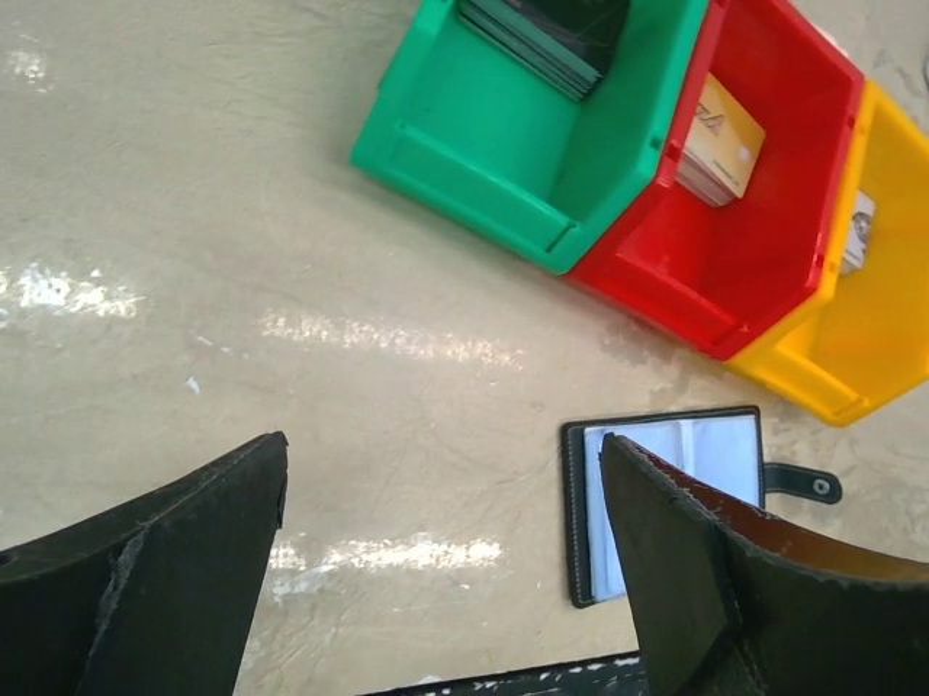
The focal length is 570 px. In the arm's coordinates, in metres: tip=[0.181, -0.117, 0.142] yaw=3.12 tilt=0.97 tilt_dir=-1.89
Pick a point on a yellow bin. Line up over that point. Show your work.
Yellow bin: pixel (849, 348)
Where the gripper would land: (342, 420)
Offset right in the picture ~ 0.329 m
Offset up in the picture ~ 0.043 m
Picture right, in the arm's axes = (cos(yaw), sin(yaw)) = (cos(3.12), sin(3.12)) = (-1.000, 0.022)
Picture up, in the arm's axes = (-sin(yaw), cos(yaw)) = (-0.022, -1.000)
Move = offset right * picture right + offset up * picture up = 0.329 * (-1.000, 0.022) + 0.043 * (-0.022, -1.000) = (-0.330, -0.036) m
Target = tip + move = (0.181, -0.117) + (-0.330, -0.036) = (-0.149, -0.153) m
Distance to move = sqrt((-0.330)**2 + (-0.036)**2) = 0.332 m
Lined up already (within 0.02 m)? 0.332 >= 0.02, so no
